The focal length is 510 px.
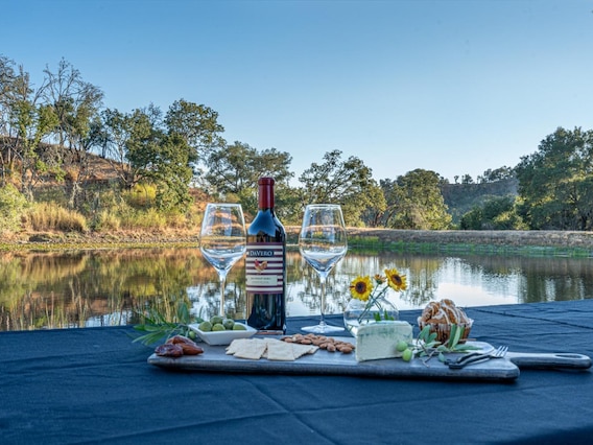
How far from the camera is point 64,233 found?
1179 centimetres

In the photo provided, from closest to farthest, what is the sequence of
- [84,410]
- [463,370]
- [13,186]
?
1. [84,410]
2. [463,370]
3. [13,186]

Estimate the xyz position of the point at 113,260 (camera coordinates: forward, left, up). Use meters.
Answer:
(8.78, 3.12, -0.65)

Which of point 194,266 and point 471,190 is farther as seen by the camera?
point 471,190

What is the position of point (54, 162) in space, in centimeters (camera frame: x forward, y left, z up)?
(1584, 740, 184)

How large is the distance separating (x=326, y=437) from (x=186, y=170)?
15.3m

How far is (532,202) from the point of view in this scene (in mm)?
18679

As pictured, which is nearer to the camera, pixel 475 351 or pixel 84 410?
pixel 84 410

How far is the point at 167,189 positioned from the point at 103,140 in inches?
154

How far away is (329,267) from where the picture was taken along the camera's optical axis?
93 cm

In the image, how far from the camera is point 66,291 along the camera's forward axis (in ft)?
17.9

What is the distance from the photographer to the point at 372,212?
70.4 feet

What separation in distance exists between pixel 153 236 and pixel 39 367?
40.5 ft

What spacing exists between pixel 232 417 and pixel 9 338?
1.82 ft

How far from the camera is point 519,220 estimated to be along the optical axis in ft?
61.5

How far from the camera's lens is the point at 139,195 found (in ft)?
52.1

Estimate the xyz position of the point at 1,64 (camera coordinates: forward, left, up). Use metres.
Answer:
(14.96, 8.50, 4.56)

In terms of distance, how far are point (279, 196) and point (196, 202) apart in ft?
9.58

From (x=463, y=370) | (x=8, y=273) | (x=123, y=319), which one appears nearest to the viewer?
(x=463, y=370)

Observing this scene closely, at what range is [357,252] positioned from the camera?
12.2m

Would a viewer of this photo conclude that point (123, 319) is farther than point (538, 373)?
Yes

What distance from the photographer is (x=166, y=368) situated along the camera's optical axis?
0.64m

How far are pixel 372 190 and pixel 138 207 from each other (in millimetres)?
8220
